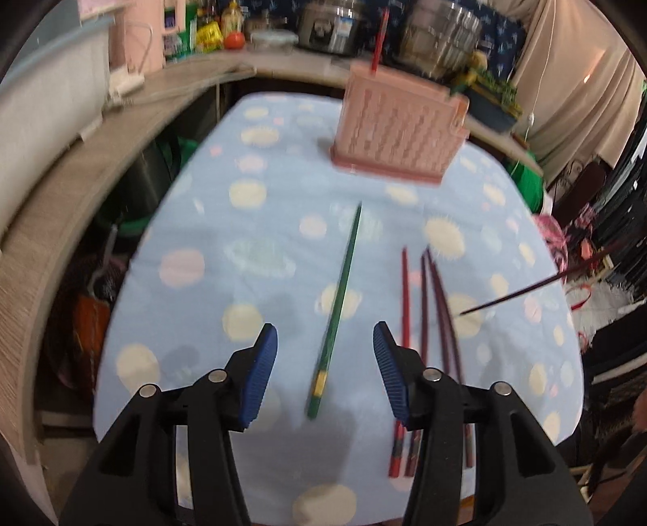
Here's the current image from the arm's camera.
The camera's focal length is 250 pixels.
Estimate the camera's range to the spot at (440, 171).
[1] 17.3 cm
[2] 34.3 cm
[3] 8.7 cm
[2]
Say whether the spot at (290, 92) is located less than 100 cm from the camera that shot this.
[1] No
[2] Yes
[2]
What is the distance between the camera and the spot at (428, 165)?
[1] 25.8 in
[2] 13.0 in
[2]
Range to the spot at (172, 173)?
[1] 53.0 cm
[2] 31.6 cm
[1]
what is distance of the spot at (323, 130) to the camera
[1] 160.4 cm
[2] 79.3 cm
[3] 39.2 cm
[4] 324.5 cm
[3]
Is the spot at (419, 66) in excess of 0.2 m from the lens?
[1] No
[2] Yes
[2]
